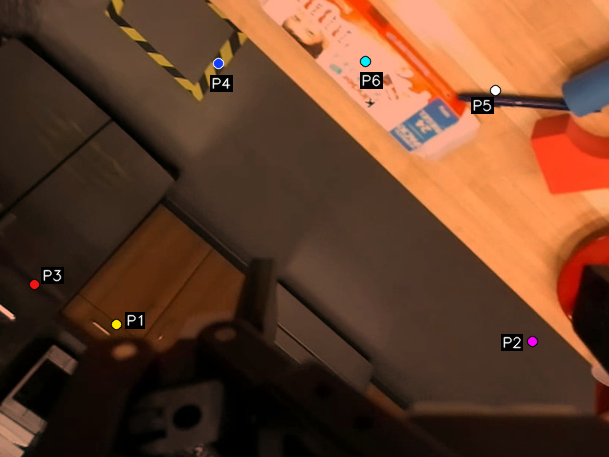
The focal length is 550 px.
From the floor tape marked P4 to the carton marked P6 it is 4.8 feet.
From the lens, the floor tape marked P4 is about 6.4 feet away.
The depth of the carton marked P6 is 1.9 feet.
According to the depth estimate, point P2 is 7.4 feet from the camera.
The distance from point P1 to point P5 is 7.0 feet.
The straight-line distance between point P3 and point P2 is 6.3 feet.
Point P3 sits 6.2 feet from the camera.
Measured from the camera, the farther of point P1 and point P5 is point P1.
